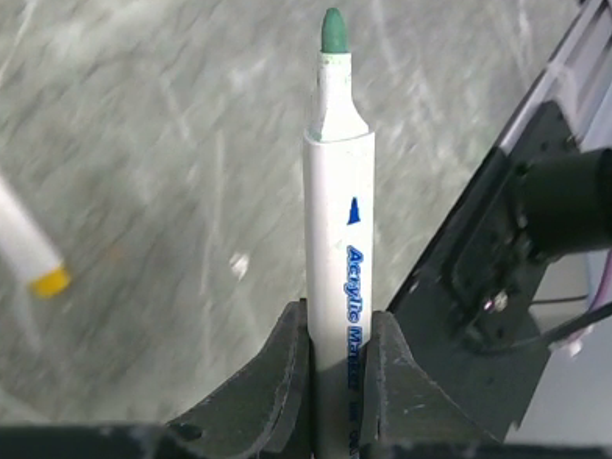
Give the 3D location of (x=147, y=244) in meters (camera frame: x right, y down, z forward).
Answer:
(-0.057, 0.006, 0.231)

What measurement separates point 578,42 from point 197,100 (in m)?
0.386

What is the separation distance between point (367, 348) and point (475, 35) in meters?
0.338

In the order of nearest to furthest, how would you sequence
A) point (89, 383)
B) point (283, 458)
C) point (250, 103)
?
point (283, 458) → point (89, 383) → point (250, 103)

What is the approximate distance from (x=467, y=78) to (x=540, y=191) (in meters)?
0.086

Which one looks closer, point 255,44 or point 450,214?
point 255,44

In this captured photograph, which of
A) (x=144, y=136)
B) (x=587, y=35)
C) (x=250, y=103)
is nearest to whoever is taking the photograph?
(x=144, y=136)

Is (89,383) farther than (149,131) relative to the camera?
No

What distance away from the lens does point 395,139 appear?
1.079 feet

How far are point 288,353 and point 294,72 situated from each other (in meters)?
0.203

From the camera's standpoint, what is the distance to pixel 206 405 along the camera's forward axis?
8.8 cm

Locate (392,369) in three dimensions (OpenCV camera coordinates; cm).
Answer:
(1.5, 2.3, 10.1)

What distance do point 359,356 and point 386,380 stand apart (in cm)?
1.6

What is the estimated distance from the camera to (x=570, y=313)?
41.8 centimetres

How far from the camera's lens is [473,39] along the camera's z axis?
0.396 meters

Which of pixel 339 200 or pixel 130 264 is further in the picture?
pixel 130 264

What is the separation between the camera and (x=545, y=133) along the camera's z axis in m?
0.419

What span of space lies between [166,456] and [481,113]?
384 millimetres

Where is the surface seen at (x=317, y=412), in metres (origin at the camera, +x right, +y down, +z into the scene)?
(0.002, 0.026, 0.085)

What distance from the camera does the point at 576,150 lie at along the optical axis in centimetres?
44.9

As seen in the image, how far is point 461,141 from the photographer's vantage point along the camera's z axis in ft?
1.211

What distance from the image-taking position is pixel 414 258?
1.064ft

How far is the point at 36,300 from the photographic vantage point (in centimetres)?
20.4
